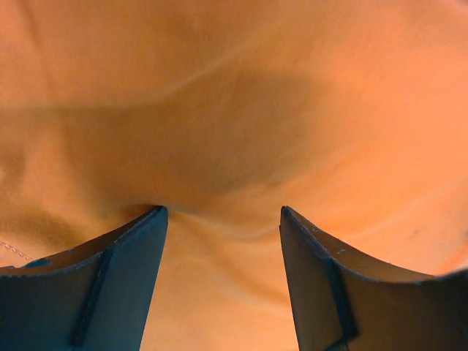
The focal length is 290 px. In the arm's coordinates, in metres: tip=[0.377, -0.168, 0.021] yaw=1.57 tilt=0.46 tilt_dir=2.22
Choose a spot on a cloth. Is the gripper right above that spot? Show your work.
Cloth: pixel (234, 110)
Spot straight below the gripper: (215, 199)
Gap right in the picture ≈ 0.010 m
Gap up in the picture ≈ 0.051 m
Picture right, in the arm's axes = (cos(yaw), sin(yaw)) = (cos(1.57), sin(1.57)) = (0.001, 1.000)
Picture up, in the arm's axes = (-sin(yaw), cos(yaw)) = (-1.000, 0.001)
Move = gap right × picture right + gap up × picture up = 0.010 × (0.001, 1.000) + 0.051 × (-1.000, 0.001) = (-0.051, 0.010) m
Target = tip + move = (0.377, -0.168) + (-0.051, 0.010) = (0.326, -0.158) m
Distance to move = √((-0.051)² + 0.010²) = 0.052 m
Lined up (within 0.02 m)? 0.052 ≥ 0.02, so no
